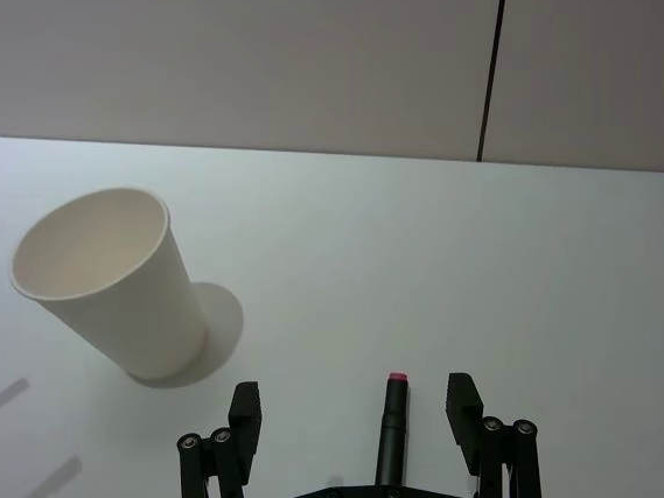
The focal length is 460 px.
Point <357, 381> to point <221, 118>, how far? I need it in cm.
Looks like 31.0 cm.

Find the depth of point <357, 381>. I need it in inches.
It's roughly 12.5 in from the lens.

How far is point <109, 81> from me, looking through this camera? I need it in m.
It's about 0.472 m away.

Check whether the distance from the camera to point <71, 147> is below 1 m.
yes

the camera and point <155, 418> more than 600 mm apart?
no

